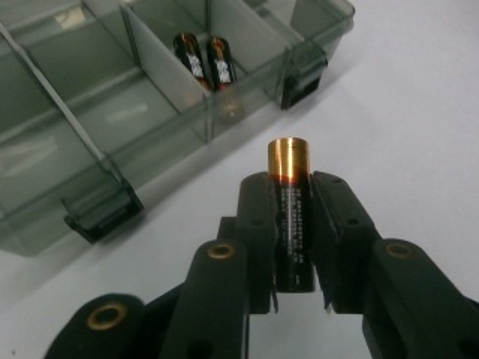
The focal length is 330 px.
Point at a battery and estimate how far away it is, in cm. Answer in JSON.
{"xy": [288, 151], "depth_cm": 9.8}
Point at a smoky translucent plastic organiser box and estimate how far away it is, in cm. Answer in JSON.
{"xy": [29, 48], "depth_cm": 13.3}
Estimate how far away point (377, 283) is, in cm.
6.6
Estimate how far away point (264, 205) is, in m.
0.08
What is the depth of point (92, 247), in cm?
14.6
